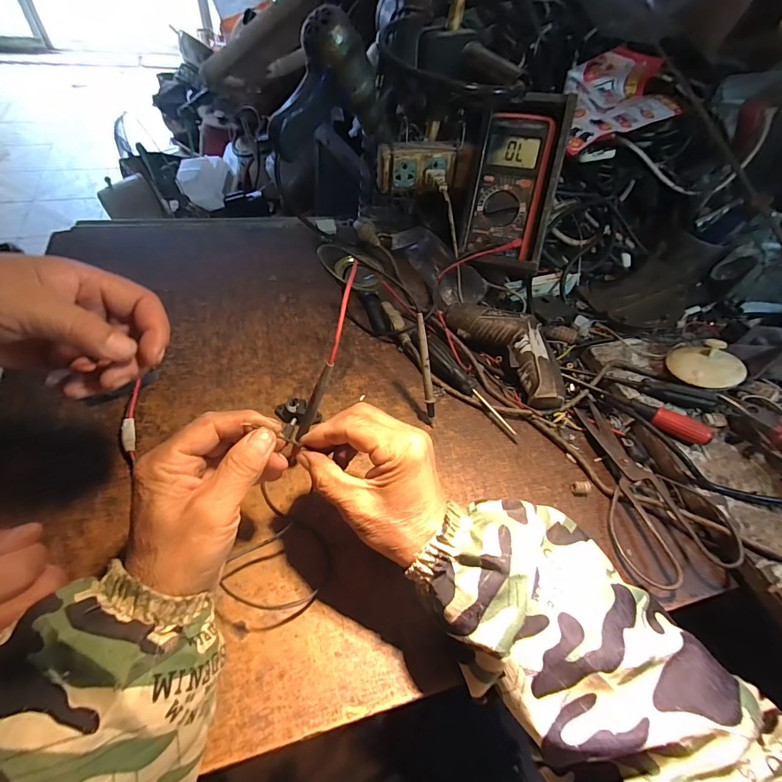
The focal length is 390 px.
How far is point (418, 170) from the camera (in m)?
0.494
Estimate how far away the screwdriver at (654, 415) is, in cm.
43.7
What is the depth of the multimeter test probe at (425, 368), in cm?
40.1
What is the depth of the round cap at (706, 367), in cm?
45.8
